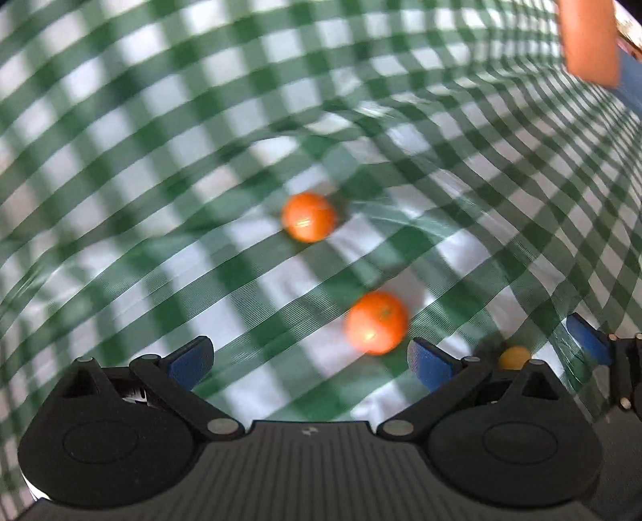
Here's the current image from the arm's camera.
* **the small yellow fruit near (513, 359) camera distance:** 153 millimetres
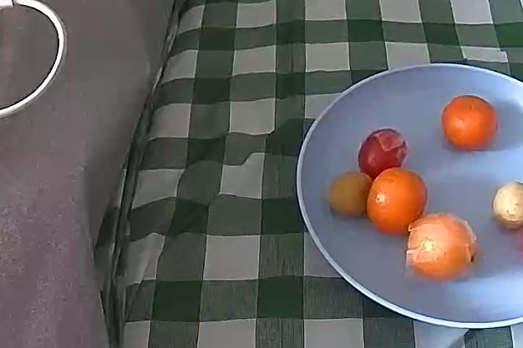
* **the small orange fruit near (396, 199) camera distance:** 351 millimetres
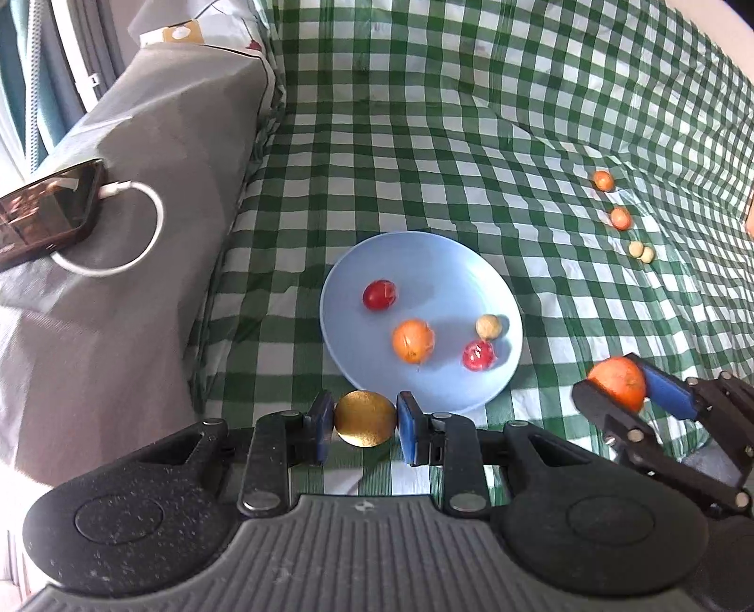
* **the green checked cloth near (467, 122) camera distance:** 510 millimetres
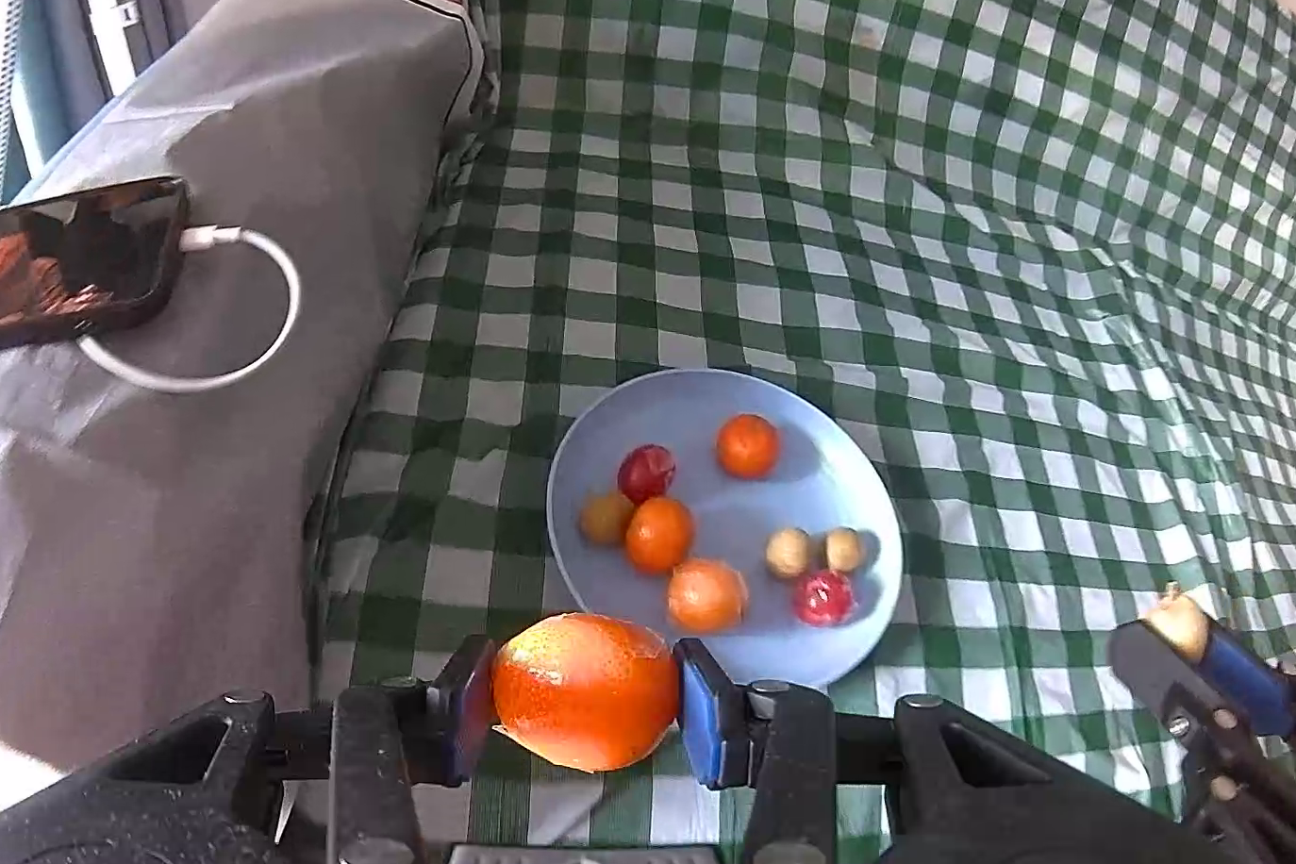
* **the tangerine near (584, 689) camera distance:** 121 millimetres
